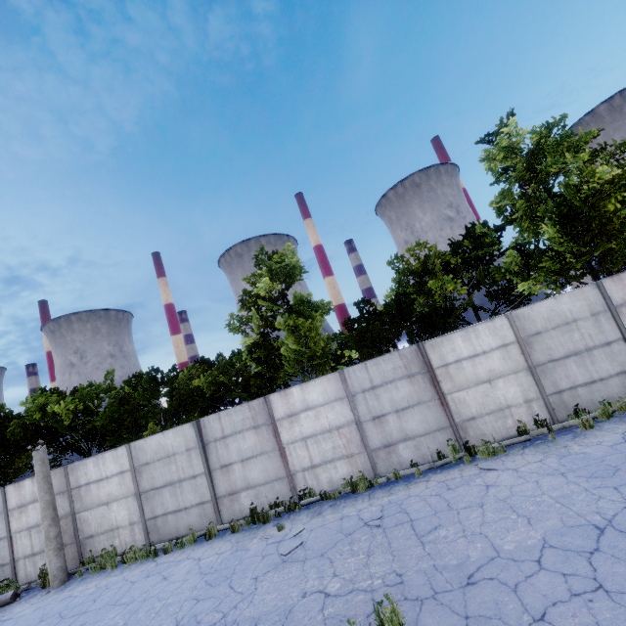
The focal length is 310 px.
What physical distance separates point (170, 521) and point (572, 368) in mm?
14622

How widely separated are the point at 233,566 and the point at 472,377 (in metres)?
8.75

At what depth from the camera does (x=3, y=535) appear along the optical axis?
12.5 meters

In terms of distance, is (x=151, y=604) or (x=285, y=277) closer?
(x=151, y=604)

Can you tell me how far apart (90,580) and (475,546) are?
12.1 metres

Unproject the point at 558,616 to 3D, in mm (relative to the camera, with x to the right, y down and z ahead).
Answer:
(3128, 3877, 3996)

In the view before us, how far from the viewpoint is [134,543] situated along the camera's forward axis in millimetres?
11484

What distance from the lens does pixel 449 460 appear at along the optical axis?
381 inches

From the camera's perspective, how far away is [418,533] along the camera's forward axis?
22.0 ft

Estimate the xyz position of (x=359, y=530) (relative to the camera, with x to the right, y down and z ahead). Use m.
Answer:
(1.13, 5.31, 7.64)

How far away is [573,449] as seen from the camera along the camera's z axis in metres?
7.95

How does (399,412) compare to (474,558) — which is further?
(399,412)

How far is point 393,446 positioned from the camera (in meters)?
10.4

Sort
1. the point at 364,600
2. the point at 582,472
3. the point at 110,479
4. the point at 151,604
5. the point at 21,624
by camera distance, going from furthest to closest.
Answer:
the point at 110,479, the point at 21,624, the point at 151,604, the point at 582,472, the point at 364,600

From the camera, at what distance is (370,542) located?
276 inches

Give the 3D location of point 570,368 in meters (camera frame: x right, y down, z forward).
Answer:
(8.09, 1.73, 9.82)

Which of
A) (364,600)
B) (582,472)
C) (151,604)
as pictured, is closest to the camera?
(364,600)

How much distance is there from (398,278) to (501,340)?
297 inches

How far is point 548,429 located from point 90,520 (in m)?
16.3

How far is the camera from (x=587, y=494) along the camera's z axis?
6094 millimetres

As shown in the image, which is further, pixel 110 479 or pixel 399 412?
pixel 110 479

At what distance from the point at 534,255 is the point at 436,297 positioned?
480 cm

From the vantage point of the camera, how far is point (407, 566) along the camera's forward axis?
5828 mm
